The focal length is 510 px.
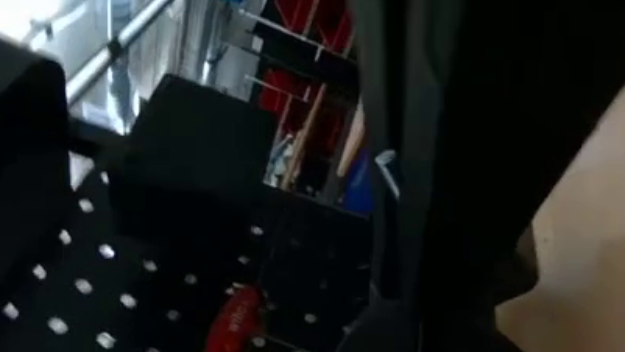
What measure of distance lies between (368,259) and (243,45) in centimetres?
378.1

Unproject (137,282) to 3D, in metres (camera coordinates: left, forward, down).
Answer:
(0.129, 0.387, 0.080)

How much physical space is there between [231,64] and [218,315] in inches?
163.53

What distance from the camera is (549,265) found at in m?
0.370

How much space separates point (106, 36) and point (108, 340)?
478.5 centimetres

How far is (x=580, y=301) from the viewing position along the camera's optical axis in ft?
1.028

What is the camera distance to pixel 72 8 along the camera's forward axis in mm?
4318

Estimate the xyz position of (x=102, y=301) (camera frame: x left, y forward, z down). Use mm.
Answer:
(148, 371, 90)

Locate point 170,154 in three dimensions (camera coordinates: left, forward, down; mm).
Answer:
(86, 327, -12)

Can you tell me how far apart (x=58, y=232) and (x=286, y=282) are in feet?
0.576

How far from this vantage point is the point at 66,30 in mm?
4313

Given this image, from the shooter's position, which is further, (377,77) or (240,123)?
(240,123)

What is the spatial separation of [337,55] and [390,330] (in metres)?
3.692

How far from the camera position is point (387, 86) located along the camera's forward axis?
9.3cm

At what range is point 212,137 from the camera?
0.346m

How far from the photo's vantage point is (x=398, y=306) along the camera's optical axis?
0.293 feet

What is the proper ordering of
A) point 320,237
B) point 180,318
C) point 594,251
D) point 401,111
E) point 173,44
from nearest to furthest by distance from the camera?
point 401,111 → point 594,251 → point 180,318 → point 320,237 → point 173,44

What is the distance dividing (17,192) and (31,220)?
0.023 meters

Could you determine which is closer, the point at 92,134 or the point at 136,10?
the point at 92,134

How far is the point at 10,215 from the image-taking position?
1.304ft

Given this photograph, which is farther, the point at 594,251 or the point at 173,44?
the point at 173,44

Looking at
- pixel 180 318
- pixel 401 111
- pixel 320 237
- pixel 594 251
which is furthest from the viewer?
pixel 320 237

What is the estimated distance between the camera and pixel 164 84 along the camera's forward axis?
361 mm
